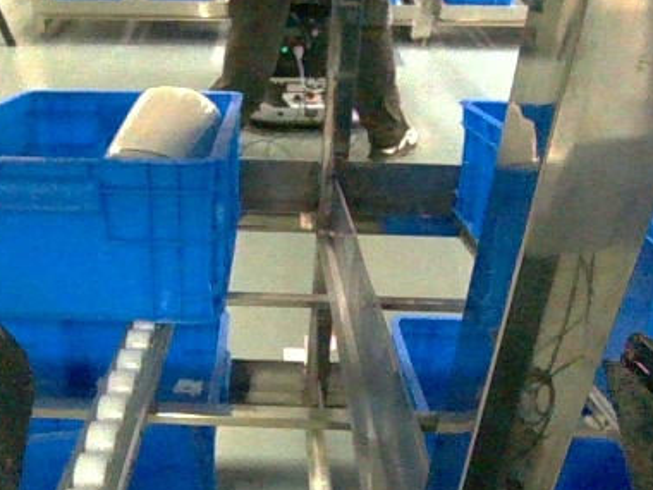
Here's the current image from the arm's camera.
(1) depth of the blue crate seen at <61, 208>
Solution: About 23.4 inches from the camera.
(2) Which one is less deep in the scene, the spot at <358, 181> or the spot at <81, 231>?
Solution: The spot at <81, 231>, I think.
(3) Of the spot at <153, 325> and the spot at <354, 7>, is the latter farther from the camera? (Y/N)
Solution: Y.
